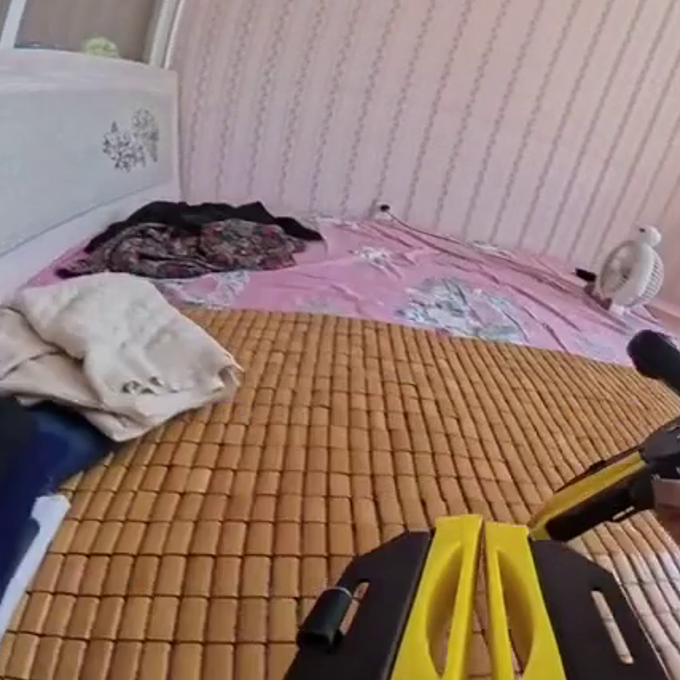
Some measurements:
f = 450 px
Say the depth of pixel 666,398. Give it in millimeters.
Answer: 700
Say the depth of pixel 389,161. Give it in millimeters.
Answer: 1709
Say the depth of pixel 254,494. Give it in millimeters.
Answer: 392
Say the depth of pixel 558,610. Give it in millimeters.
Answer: 68
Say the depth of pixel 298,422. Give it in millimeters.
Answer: 500
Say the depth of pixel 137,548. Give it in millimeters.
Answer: 331
